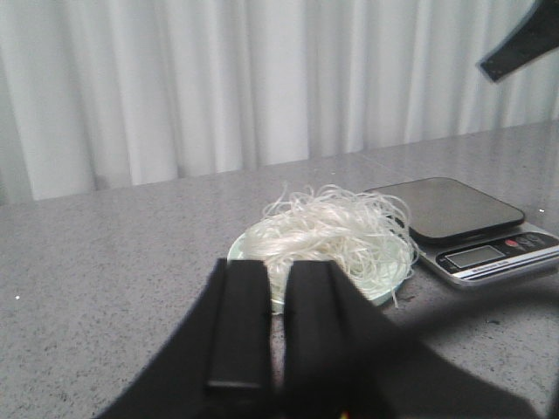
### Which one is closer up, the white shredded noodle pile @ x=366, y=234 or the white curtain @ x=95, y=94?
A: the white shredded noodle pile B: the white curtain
A

